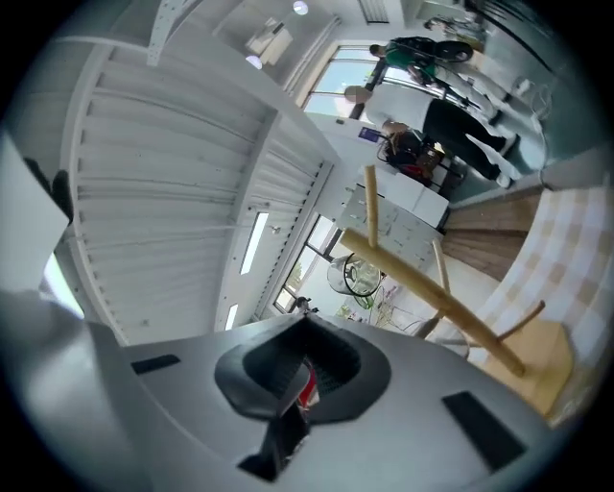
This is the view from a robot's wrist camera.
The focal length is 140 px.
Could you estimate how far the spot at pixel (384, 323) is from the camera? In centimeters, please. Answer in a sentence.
From where the picture was taken, the spot at pixel (384, 323) is about 226.3 cm away.

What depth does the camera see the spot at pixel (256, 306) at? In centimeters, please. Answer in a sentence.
The spot at pixel (256, 306) is at a depth of 468.8 cm.

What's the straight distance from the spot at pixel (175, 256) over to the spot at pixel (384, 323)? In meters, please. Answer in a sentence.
The distance from the spot at pixel (175, 256) to the spot at pixel (384, 323) is 3.529 m.

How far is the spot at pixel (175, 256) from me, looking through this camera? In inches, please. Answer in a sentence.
The spot at pixel (175, 256) lies at roughly 62.2 in from the camera.

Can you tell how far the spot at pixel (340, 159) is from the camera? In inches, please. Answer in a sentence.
In camera coordinates, the spot at pixel (340, 159) has a depth of 120.8 in.

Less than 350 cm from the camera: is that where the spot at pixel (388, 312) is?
yes

